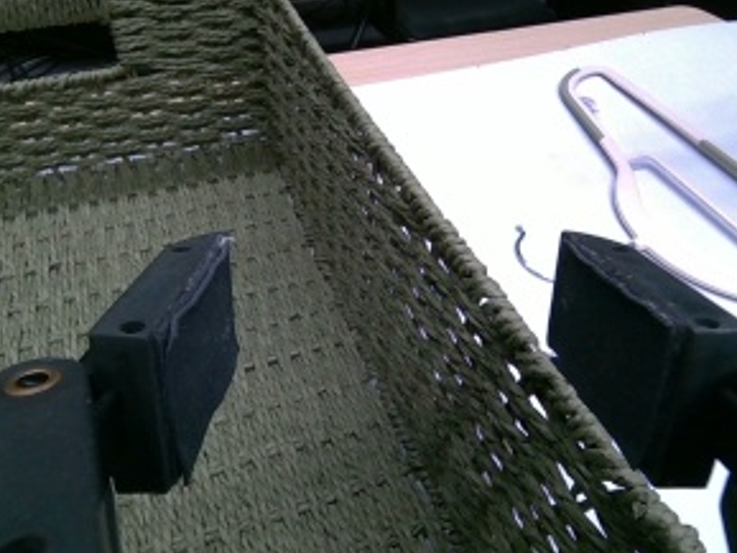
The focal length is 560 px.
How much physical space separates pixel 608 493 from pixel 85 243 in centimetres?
29.9

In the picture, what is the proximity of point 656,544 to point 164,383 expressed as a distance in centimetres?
10.7

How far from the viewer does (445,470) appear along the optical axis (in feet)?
0.704

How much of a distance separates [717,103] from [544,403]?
0.473m

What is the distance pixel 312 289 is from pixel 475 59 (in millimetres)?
366

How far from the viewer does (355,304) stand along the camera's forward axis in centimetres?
27.5

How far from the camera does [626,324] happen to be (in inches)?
3.36

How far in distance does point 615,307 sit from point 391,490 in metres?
0.171

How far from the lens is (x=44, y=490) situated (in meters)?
0.053

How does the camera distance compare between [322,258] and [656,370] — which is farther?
[322,258]

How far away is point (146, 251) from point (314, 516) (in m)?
0.181

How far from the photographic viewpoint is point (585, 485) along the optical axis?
13.5 cm

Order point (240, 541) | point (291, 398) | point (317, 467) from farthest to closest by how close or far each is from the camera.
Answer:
point (291, 398) > point (317, 467) > point (240, 541)

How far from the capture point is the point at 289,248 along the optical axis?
32.6cm

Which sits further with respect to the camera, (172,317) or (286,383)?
(286,383)

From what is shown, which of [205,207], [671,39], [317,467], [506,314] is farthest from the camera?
[671,39]

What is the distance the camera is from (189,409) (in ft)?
0.270

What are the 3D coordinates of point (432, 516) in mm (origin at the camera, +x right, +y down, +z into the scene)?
(26, 98, 227)

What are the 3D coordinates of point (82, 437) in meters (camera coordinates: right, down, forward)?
(-0.032, 0.018, 0.061)

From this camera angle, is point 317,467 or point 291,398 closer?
point 317,467

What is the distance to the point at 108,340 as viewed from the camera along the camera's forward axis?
7.2 centimetres

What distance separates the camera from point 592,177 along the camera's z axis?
40.3cm

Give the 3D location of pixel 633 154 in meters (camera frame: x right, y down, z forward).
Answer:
(0.203, -0.094, 0.425)
